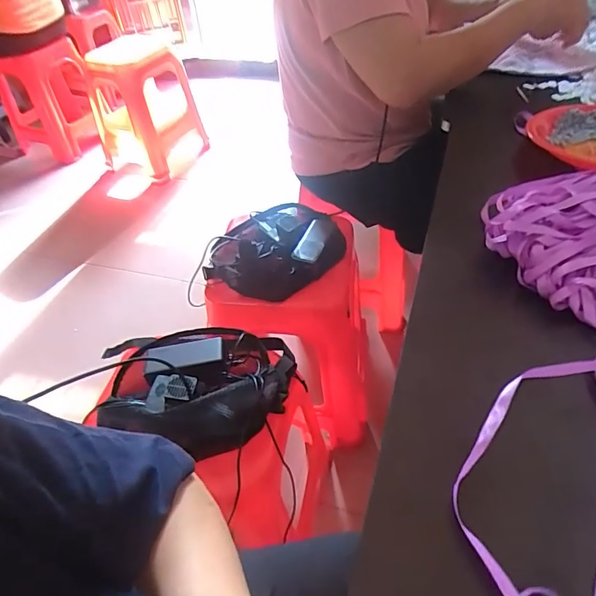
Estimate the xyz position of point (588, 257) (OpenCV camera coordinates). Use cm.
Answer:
(28.1, -3.9, 42.8)

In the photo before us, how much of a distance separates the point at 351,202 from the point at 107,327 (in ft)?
3.542

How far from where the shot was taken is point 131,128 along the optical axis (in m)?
2.204

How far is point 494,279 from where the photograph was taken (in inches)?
19.12

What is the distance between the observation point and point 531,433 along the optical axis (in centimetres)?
36.0

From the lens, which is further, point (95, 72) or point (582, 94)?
point (95, 72)

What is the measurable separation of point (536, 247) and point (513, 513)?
0.255 metres

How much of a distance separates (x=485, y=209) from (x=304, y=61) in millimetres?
593

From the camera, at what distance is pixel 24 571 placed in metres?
0.211

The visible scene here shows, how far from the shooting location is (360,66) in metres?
0.866

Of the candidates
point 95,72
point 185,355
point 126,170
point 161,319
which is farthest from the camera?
point 126,170

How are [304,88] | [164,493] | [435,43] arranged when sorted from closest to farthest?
[164,493] → [435,43] → [304,88]

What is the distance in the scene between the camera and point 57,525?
0.763 feet

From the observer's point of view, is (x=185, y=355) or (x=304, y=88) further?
(x=304, y=88)

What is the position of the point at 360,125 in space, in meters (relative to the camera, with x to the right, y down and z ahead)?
(0.139, -0.383, 0.982)

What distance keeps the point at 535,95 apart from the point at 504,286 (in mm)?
523

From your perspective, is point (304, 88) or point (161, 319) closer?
point (304, 88)

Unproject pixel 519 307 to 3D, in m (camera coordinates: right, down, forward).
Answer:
(0.228, 0.010, 0.456)

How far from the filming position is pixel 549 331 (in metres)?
0.435

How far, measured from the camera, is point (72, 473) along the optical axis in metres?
0.256

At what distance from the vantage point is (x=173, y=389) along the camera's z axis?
66.8 centimetres

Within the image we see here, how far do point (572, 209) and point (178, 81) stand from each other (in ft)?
8.420

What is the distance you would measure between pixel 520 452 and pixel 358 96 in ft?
2.605
